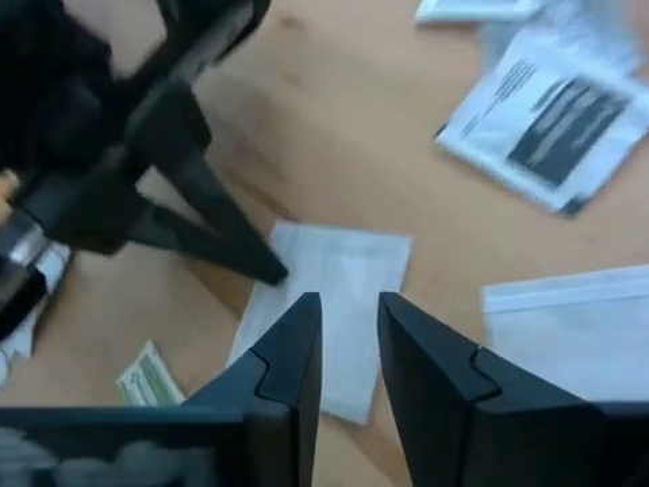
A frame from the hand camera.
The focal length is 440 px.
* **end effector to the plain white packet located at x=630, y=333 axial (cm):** 0.9
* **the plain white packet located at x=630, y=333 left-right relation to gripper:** right
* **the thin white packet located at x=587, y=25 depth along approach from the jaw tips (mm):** 78
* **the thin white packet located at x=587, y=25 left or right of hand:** right
